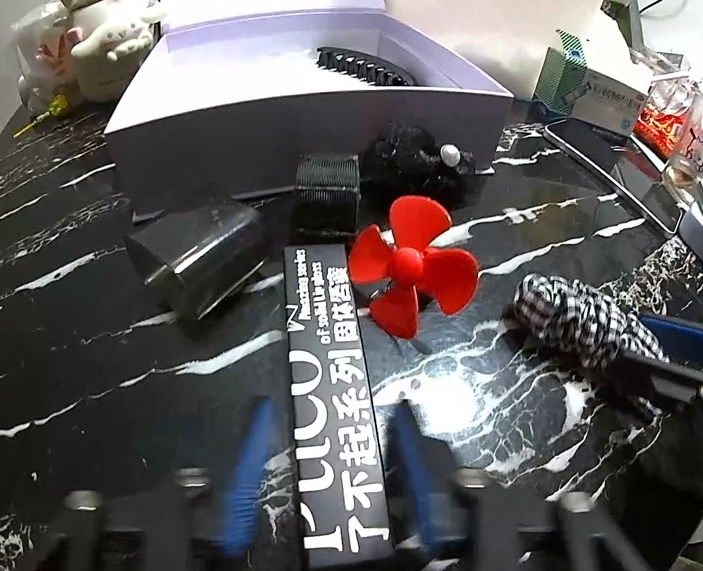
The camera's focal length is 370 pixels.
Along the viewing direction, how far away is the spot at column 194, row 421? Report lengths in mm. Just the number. 120
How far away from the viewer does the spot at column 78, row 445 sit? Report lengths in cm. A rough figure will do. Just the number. 11
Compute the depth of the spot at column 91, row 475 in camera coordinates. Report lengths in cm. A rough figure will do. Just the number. 10
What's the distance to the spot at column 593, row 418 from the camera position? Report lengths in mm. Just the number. 130
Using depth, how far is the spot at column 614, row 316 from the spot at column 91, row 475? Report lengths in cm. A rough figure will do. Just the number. 22
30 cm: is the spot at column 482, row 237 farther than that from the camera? nope
